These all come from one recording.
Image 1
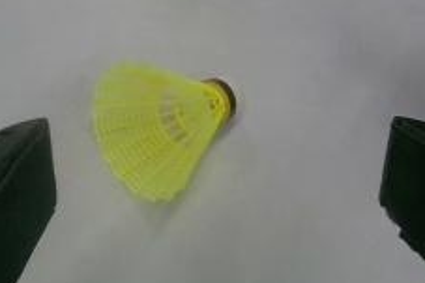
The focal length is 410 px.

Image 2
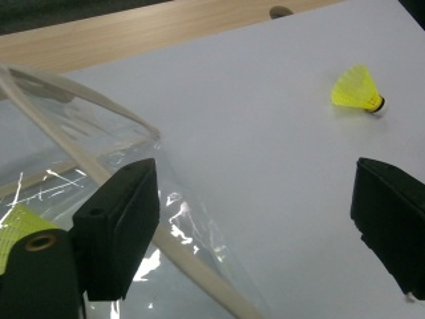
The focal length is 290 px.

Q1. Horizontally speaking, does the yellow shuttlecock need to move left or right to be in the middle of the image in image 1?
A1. Right

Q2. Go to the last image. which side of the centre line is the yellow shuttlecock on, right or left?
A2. Right

